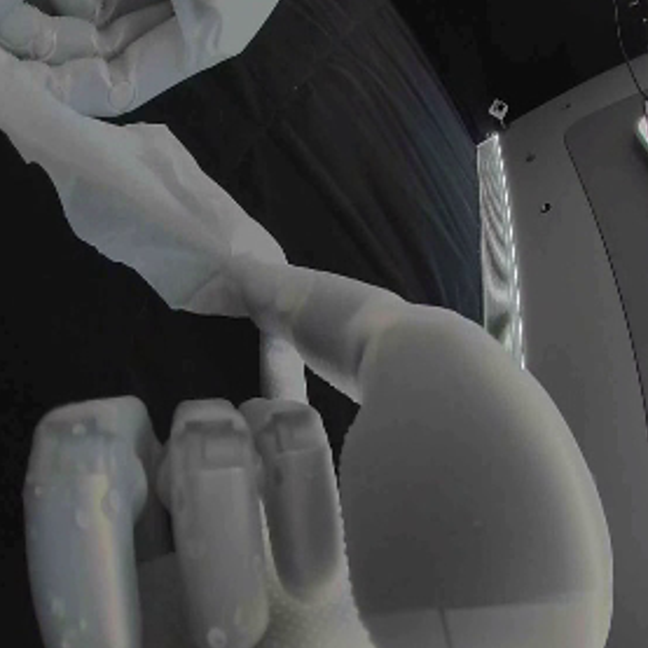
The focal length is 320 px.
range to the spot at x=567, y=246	145.9 centimeters
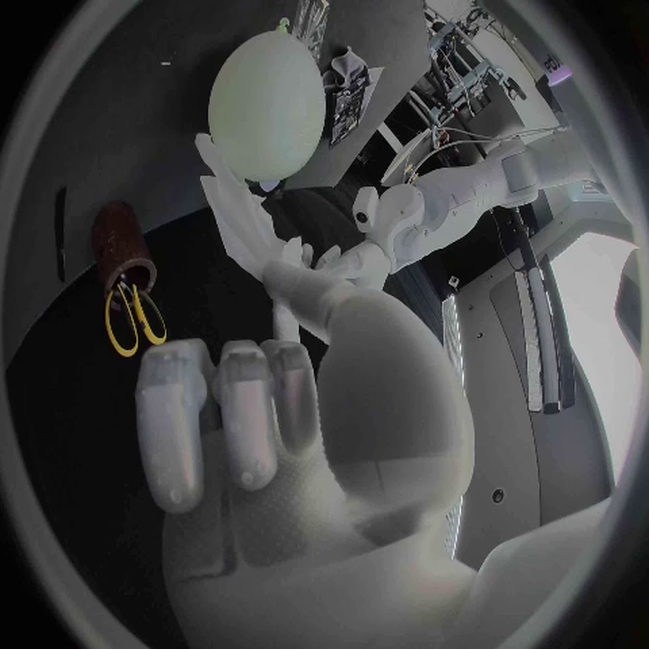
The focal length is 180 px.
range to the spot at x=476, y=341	160.3 centimeters
